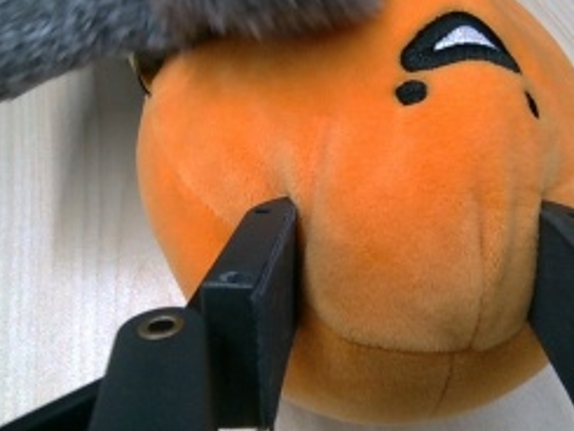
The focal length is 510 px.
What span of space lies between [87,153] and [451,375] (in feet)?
0.557

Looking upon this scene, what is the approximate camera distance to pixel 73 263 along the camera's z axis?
0.603 feet

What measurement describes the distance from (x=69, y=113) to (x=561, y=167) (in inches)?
7.62

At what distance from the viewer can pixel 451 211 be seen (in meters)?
0.078

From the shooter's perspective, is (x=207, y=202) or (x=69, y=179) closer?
(x=207, y=202)

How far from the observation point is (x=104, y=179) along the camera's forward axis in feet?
0.664

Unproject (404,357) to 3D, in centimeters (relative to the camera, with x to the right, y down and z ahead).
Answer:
(1.9, 2.3, 8.3)

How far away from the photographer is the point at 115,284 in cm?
17.9

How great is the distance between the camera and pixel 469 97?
82 millimetres

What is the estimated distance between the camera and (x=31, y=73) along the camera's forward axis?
14.3 centimetres

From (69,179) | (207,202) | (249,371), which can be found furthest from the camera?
(69,179)

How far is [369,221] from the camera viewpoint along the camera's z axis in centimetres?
8.1

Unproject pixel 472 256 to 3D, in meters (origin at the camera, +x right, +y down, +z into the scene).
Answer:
(0.030, 0.007, 0.079)

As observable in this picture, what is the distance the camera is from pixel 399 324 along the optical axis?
81 mm

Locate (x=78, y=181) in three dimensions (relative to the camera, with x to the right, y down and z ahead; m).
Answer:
(-0.076, -0.013, 0.202)

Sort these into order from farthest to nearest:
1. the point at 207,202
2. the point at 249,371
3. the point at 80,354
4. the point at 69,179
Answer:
the point at 69,179
the point at 80,354
the point at 207,202
the point at 249,371

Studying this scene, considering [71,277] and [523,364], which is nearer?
[523,364]

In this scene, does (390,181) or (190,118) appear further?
(190,118)

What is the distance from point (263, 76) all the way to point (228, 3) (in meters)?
0.020

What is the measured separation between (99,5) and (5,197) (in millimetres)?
97

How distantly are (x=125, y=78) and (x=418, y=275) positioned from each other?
18.9 centimetres

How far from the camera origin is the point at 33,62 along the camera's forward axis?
0.462ft

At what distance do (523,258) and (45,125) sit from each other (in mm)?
195
